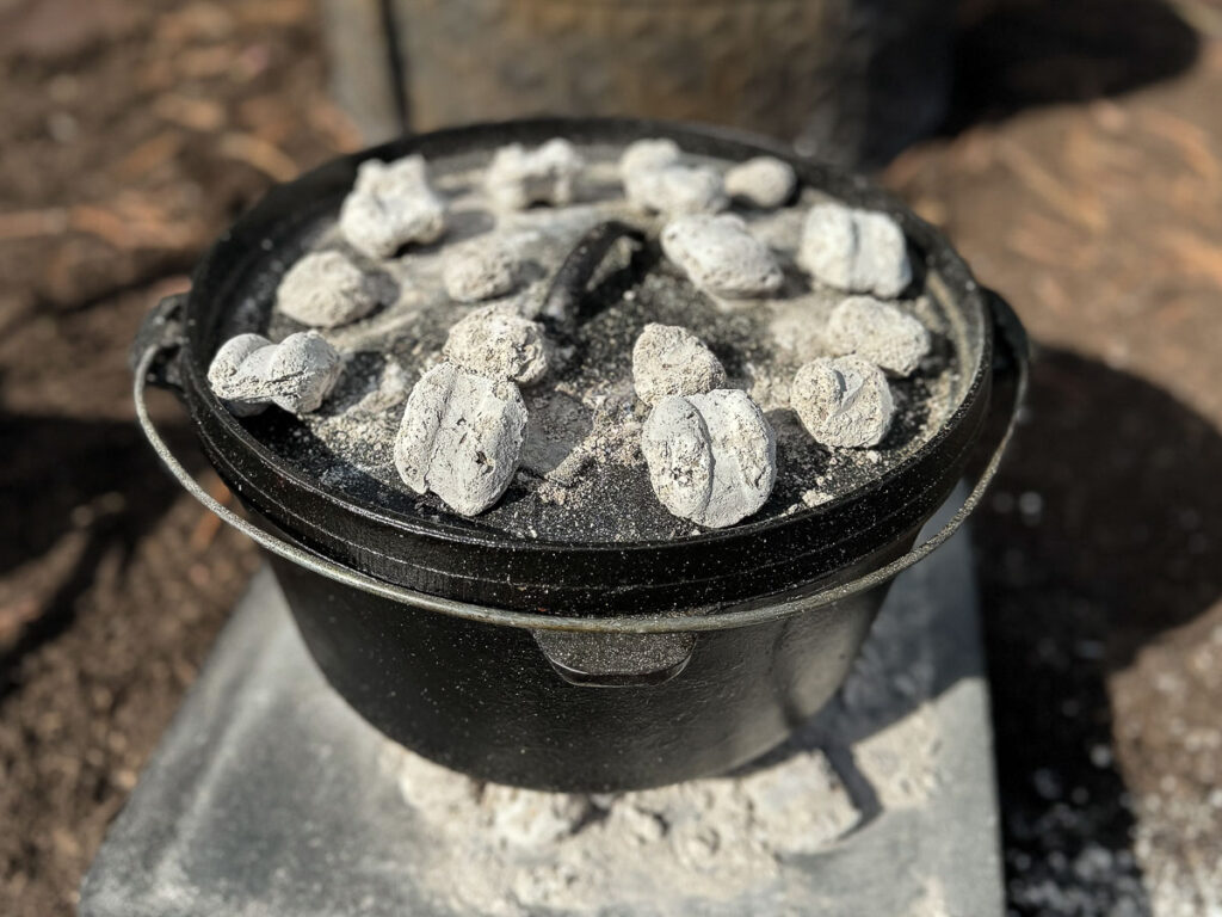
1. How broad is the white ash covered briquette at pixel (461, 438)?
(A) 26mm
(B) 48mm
B
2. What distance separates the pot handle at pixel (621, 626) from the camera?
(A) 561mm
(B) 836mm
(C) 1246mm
A
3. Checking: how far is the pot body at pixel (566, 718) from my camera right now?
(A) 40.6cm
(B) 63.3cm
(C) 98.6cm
B
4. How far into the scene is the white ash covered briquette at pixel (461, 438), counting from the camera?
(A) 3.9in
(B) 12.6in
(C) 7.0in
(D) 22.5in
D
